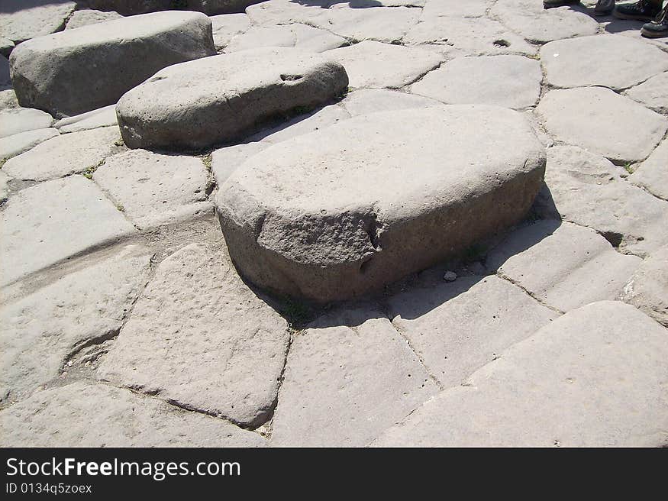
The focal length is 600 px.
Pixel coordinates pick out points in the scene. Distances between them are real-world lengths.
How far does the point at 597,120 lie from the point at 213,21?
2865mm

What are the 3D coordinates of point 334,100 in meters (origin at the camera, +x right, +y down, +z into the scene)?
(0.00, -0.73, 2.94)

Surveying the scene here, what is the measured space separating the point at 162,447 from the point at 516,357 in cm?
93

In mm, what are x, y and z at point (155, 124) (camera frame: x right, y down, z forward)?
(-780, -548, 2621)

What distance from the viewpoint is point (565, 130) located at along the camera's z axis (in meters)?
2.64

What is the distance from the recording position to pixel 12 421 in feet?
5.26

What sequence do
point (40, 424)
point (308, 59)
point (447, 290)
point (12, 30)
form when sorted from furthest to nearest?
1. point (12, 30)
2. point (308, 59)
3. point (447, 290)
4. point (40, 424)

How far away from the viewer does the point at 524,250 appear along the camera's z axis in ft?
6.67

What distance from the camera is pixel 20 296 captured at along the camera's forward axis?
2.01 m

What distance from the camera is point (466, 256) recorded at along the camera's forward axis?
2010 mm

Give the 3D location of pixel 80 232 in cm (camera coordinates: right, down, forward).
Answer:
(-95, -7, 225)

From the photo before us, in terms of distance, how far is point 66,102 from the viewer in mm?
3263

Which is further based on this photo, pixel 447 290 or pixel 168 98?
pixel 168 98

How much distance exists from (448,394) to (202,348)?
28.7 inches

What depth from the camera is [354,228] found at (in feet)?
5.85

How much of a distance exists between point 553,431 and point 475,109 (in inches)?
55.6

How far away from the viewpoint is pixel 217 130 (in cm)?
264

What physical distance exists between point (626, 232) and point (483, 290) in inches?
23.5

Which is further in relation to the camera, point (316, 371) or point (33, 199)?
point (33, 199)

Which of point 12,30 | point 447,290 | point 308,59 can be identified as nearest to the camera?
point 447,290

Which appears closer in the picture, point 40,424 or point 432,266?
point 40,424

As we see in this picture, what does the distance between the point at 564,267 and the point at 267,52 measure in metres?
1.91

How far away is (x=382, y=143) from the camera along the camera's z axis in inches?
85.3
